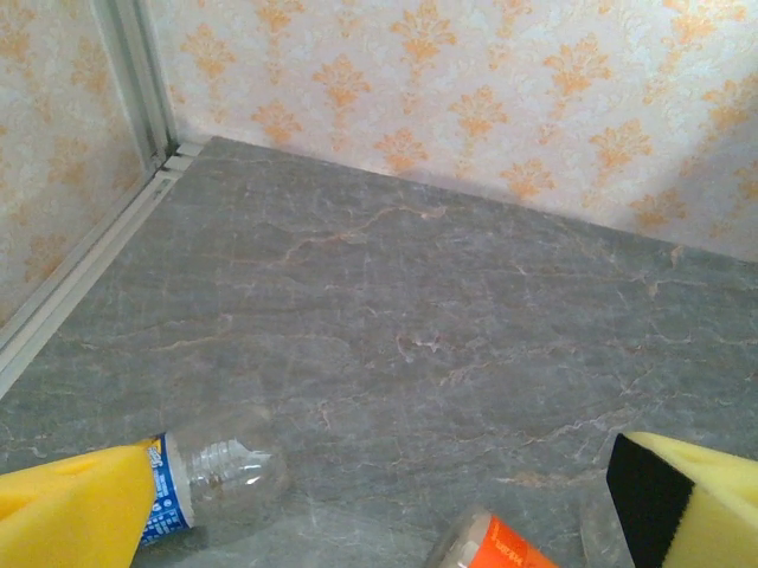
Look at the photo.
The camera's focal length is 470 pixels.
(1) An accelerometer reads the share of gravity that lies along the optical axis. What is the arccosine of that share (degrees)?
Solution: 40°
